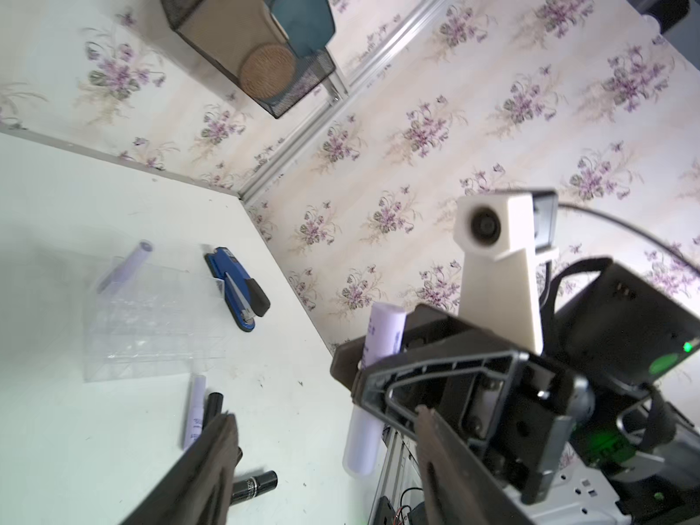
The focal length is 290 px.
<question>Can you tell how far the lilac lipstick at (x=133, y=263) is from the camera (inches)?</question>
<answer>about 11.6 inches</answer>
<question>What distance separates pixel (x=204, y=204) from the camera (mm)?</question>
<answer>about 636 millimetres</answer>
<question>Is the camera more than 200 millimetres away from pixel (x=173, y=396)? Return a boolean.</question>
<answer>true</answer>
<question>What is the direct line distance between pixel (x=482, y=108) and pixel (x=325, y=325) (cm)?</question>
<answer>about 65.4 centimetres</answer>
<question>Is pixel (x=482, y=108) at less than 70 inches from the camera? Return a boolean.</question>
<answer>true</answer>
